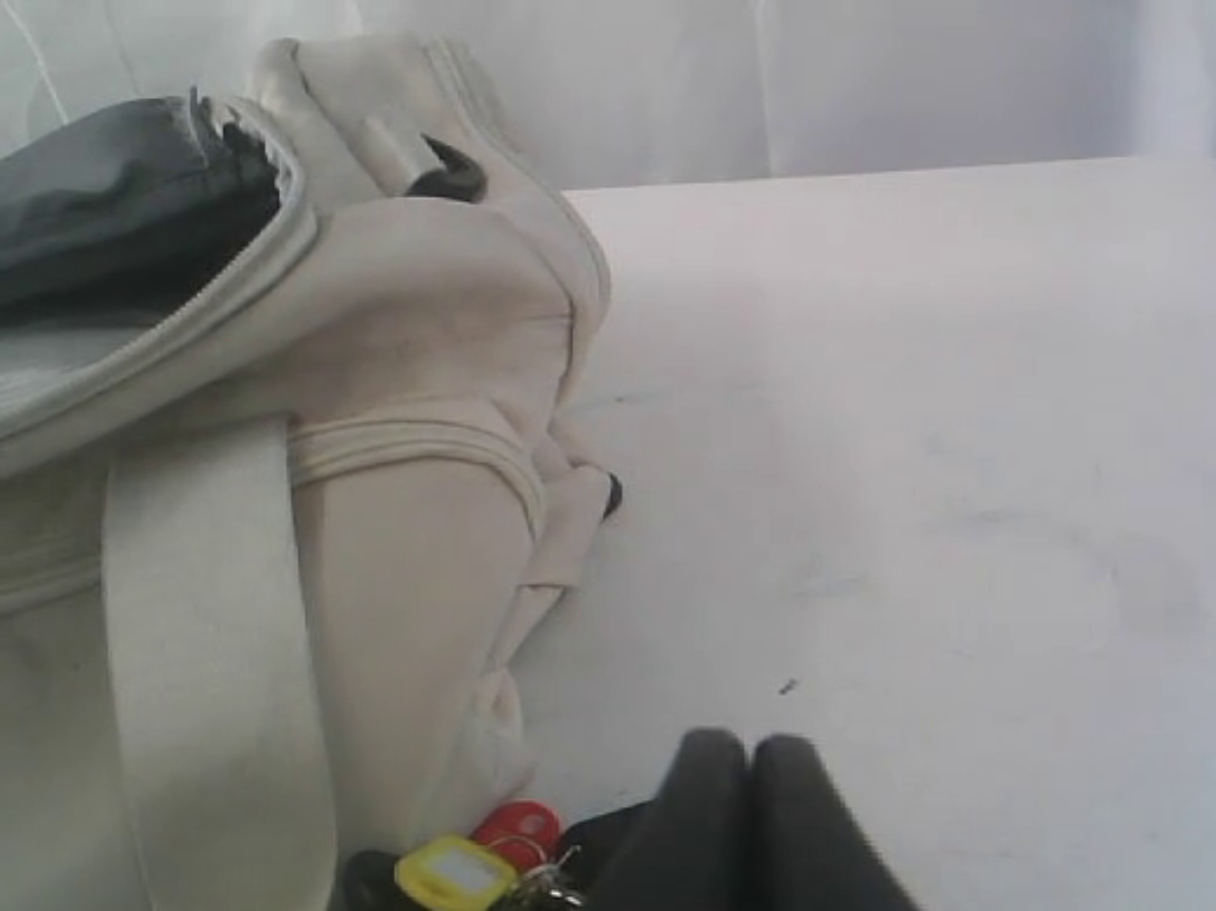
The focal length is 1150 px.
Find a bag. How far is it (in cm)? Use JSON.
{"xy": [402, 423], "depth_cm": 27.5}
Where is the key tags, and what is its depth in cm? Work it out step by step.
Position in the image: (458, 876)
Endpoints: (413, 850), (493, 903)
Span in pixels = √((493 - 413)² + (903 - 850)²) = 96 px
Physical span ≈ 2.2 cm
Depth = focal length × physical span / span in pixels = 1150 × 2.2 / 96 = 26.4 cm
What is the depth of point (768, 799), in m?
0.10
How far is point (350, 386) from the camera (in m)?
0.28
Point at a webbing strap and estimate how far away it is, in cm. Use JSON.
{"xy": [224, 637], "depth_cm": 24.8}
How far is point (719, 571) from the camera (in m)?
0.41
